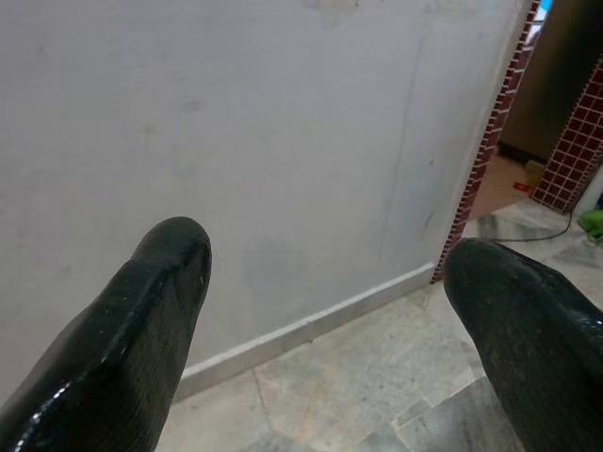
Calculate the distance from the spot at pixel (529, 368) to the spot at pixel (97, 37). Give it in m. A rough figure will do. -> 0.56 m
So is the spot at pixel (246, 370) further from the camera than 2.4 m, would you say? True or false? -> false
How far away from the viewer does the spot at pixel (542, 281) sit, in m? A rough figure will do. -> 0.07 m
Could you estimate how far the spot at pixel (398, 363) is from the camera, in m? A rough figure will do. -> 1.04 m
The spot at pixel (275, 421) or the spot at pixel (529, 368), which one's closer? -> the spot at pixel (529, 368)
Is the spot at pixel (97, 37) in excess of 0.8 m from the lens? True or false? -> false
